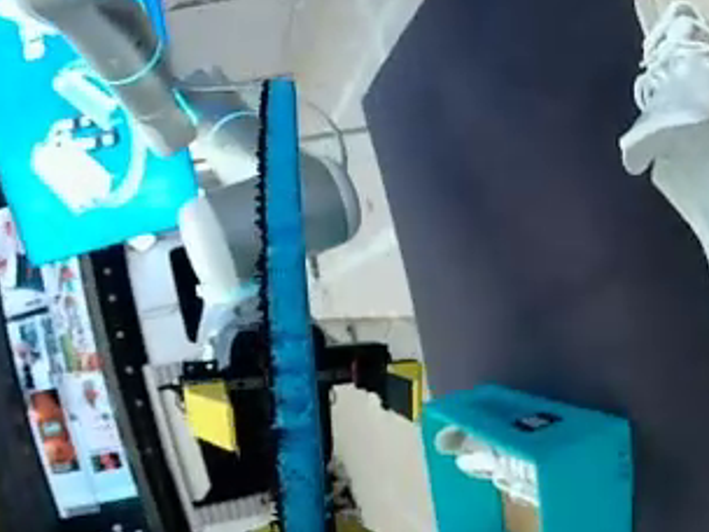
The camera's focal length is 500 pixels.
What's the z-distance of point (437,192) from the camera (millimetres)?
874 millimetres
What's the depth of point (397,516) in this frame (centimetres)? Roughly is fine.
501 centimetres
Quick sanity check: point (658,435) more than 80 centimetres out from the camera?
Nope
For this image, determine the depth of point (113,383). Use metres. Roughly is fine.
6.38 metres
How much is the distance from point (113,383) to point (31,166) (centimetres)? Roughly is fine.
598 centimetres
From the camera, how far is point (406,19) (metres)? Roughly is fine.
2.49 metres
